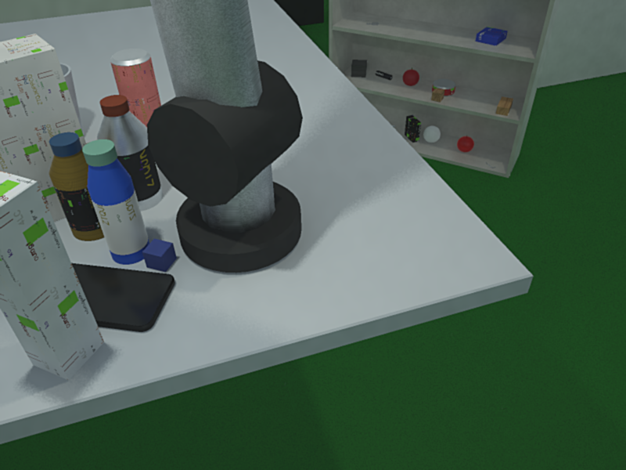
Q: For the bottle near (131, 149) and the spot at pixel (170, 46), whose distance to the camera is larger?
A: The bottle near (131, 149)
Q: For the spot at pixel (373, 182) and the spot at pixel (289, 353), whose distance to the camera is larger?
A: The spot at pixel (373, 182)
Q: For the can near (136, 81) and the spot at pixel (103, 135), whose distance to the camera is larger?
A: The can near (136, 81)
